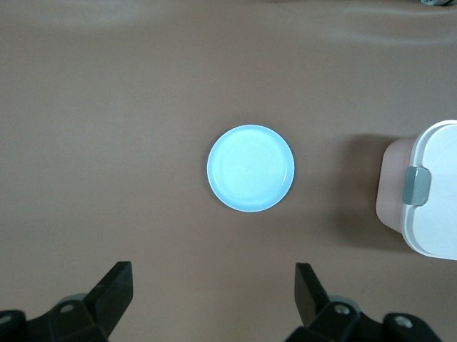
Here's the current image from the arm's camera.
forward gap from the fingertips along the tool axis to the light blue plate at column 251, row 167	17.4 in.
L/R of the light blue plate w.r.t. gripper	Right.
